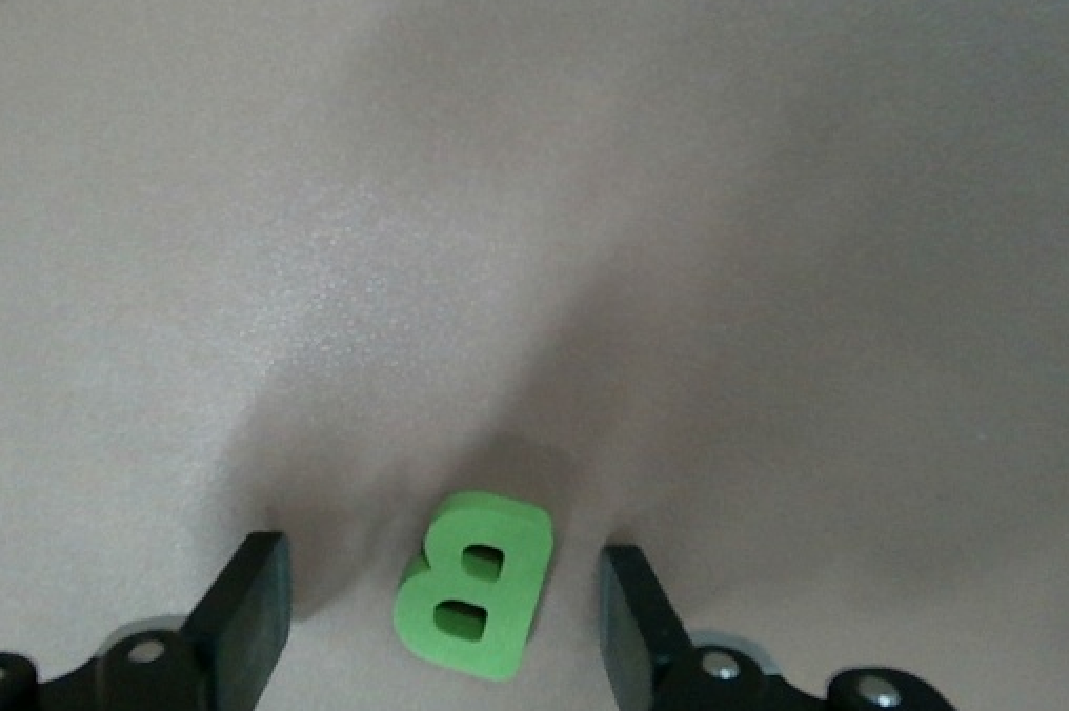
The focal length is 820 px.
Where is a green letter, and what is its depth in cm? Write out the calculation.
Position in the image: (468, 600)
Edge pixels: (448, 665), (497, 495)
Size in the image = sqrt((497 - 448)^2 + (665 - 495)^2) = 177 px
Real size: about 3.2 cm
Distance from the camera = focal length * real size / size in the image = 820 * 3.2 / 177 = 14.8 cm
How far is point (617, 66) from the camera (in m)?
0.14
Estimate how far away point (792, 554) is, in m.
0.15
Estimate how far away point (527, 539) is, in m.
0.14
